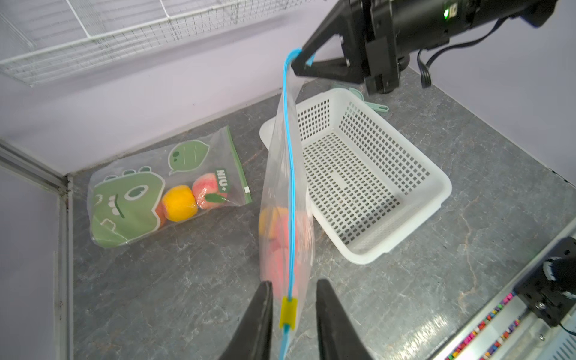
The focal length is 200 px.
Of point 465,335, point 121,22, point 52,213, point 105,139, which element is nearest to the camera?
point 465,335

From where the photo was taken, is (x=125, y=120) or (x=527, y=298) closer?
(x=527, y=298)

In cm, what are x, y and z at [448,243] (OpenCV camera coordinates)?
(34.0, 13.4, 43.5)

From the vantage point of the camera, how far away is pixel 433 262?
0.42 meters

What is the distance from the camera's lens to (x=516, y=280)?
0.40m

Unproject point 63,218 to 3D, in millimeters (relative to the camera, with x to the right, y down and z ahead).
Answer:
(-541, 91, 481)

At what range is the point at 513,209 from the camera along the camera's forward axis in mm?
471

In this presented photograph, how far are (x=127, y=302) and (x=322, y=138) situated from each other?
559 millimetres

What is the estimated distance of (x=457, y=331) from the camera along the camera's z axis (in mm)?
365

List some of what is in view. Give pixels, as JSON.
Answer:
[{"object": "yellow slider", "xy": [286, 313]}, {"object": "blue zipper", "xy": [291, 186]}]

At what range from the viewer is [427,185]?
42.0 centimetres

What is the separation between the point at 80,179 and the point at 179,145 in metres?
0.27

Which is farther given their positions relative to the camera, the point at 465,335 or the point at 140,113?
the point at 140,113

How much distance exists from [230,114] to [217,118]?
1.66 inches

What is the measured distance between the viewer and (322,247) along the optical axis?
43.5cm

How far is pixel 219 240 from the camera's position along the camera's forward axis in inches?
17.66

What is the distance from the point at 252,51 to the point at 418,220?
58.3 cm

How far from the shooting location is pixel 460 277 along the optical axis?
40.3 centimetres
